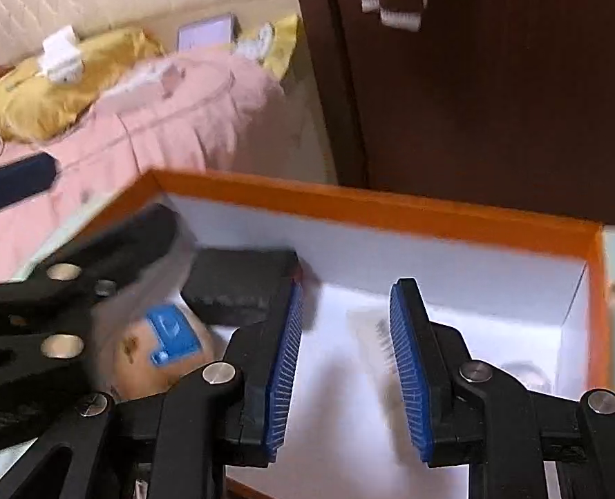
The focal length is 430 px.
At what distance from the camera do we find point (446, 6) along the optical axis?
24.45 inches

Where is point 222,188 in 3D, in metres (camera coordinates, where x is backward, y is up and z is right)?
(-0.223, 0.032, -0.046)

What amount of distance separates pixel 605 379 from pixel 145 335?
18.7 centimetres

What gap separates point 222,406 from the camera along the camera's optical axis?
0.248ft

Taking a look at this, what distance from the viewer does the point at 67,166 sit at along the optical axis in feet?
2.002

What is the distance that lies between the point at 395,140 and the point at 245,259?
727 mm

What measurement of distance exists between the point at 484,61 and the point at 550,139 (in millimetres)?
219

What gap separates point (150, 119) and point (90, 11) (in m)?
0.590

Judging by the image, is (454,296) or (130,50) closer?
(454,296)

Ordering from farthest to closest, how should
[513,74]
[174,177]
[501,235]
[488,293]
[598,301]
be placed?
[513,74] > [174,177] > [488,293] > [501,235] > [598,301]

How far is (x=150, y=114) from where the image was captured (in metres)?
0.632

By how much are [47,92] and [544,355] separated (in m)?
0.901

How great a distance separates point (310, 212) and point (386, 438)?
0.111 metres

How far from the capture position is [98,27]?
0.915 metres

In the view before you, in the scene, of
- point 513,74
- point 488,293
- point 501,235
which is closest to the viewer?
point 501,235

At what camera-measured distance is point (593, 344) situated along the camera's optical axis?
0.120 m

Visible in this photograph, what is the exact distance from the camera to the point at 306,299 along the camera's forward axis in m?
0.234

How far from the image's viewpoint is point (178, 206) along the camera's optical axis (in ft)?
0.820

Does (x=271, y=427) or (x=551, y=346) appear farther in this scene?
(x=551, y=346)

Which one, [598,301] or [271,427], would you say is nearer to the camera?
[271,427]

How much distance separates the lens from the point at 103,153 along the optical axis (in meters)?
0.585

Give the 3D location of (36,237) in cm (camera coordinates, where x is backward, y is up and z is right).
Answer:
(-47.8, 0.2, -35.7)

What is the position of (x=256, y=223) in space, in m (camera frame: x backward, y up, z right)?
(-0.228, 0.014, -0.027)
